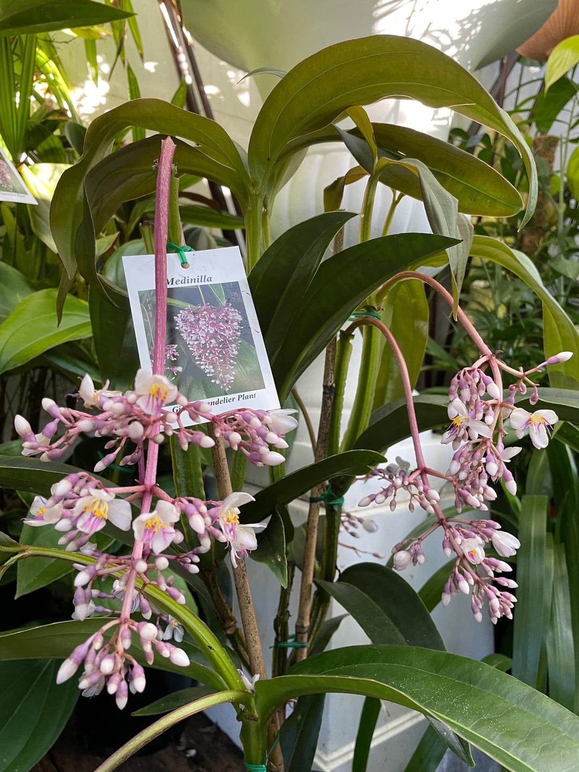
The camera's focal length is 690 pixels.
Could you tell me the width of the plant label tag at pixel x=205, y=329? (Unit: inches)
About 4.0 inches.
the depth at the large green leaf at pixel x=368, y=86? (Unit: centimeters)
About 56.6 centimeters.
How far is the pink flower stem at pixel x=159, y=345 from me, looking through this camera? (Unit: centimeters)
About 42.9 centimeters.
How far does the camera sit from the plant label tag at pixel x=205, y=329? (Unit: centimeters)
About 53.7 centimeters.
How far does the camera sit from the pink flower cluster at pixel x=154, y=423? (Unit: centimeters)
About 39.5 centimeters.
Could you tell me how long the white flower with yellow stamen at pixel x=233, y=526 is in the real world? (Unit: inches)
About 1.9 inches.
